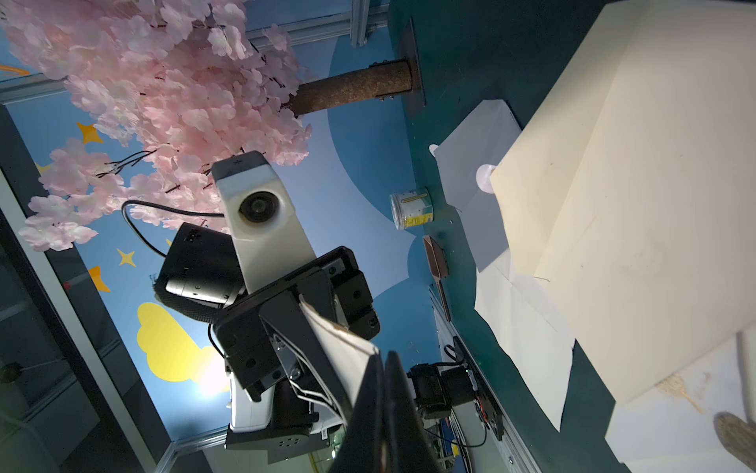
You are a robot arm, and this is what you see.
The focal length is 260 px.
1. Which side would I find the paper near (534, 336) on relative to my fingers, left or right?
right
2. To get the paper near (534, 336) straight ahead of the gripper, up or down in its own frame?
down
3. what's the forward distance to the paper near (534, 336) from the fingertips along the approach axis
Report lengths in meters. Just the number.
0.154
